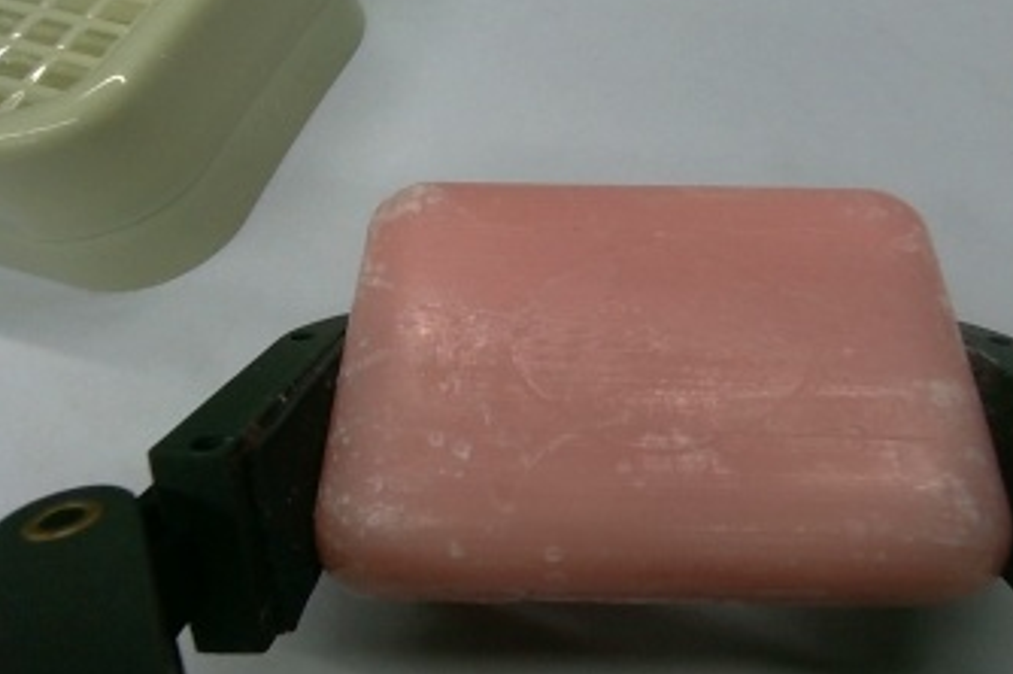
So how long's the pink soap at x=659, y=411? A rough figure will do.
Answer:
about 6 cm
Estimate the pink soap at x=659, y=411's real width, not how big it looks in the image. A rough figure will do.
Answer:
about 4 cm
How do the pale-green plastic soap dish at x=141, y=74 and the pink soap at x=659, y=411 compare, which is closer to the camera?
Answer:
the pink soap
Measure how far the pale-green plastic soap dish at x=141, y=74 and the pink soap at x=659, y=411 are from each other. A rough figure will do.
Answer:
about 9 cm
